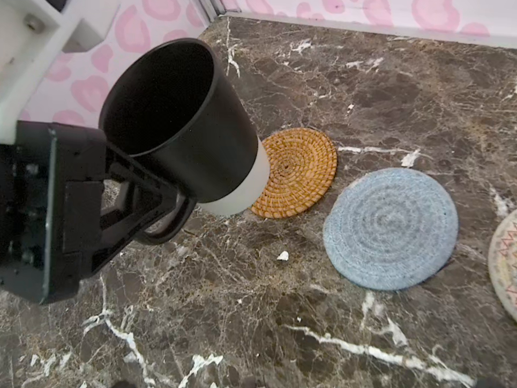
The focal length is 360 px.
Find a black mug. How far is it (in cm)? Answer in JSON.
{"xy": [200, 151], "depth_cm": 22.0}
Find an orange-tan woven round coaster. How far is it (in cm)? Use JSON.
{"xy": [300, 149], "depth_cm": 37.8}
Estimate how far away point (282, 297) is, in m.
0.300
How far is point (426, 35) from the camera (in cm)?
42.7
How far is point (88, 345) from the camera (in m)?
0.336
